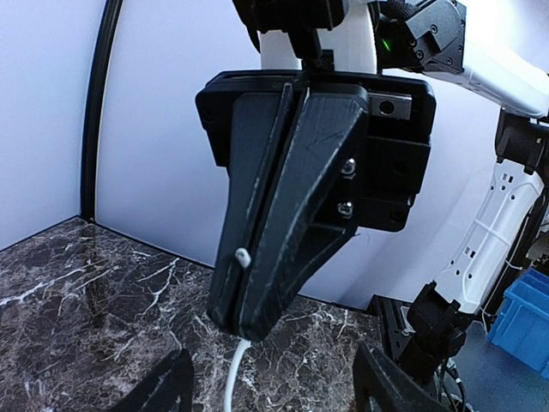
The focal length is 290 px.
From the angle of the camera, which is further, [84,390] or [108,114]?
[108,114]

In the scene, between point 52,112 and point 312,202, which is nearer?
point 312,202

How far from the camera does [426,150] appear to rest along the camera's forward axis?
102 mm

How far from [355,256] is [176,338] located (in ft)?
1.23

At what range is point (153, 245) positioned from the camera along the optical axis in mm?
670

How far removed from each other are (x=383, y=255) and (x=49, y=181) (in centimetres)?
74.0

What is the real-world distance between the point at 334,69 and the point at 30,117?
60.5cm

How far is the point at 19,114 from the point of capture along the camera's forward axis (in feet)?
1.32

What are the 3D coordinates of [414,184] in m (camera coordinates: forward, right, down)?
(0.112, 0.061, -0.009)

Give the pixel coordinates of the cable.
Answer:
(235, 371)

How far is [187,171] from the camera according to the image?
0.60 meters

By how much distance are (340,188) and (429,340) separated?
332 mm

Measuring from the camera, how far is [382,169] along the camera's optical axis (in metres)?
0.11

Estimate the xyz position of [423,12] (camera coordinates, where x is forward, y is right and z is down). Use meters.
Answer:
(0.141, 0.100, -0.124)

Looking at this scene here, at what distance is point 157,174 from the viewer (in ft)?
2.02

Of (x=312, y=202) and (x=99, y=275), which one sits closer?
(x=312, y=202)

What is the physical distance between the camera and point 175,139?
1.922 ft

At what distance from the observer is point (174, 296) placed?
454mm
